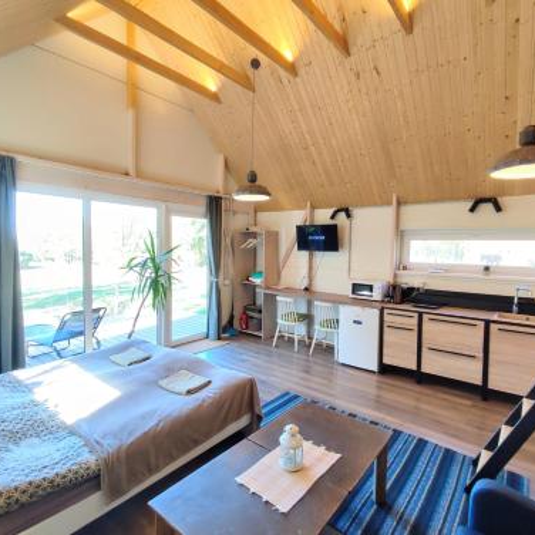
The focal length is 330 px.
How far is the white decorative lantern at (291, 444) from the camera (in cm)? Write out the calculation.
Endpoints: (291, 423), (291, 471)
Real size ≈ 24.5 cm
Apparent size = 471 - 423 = 48 px
Depth = focal length * real size / apparent size = 330 * 24.5 / 48 = 168.4 cm
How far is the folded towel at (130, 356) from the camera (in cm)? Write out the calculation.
Endpoints: (113, 362), (146, 351)
Real size ≈ 31.6 cm
Apparent size = sqrt((146 - 113)^2 + (362 - 351)^2) = 35 px
Depth = focal length * real size / apparent size = 330 * 31.6 / 35 = 297.9 cm
